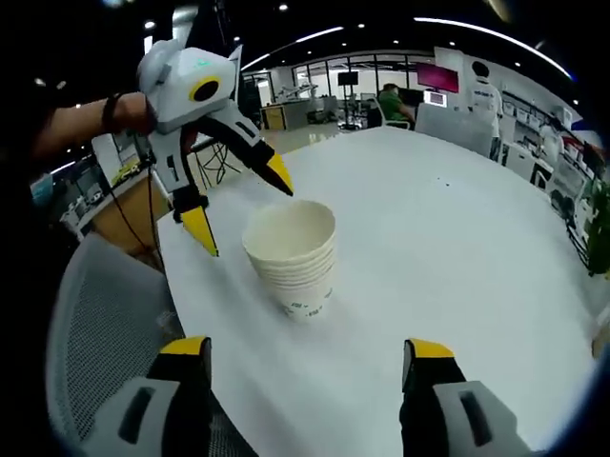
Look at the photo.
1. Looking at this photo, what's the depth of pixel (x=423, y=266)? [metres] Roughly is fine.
0.25 metres, roughly.
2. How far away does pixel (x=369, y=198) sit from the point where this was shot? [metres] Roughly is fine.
Roughly 0.38 metres from the viewpoint.
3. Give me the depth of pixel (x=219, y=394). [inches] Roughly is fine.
Roughly 6 inches.
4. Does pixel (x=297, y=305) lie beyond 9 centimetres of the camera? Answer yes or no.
yes
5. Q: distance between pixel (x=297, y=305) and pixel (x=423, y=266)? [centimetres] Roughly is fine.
Close to 19 centimetres.
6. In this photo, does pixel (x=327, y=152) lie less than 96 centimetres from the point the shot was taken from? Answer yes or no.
yes
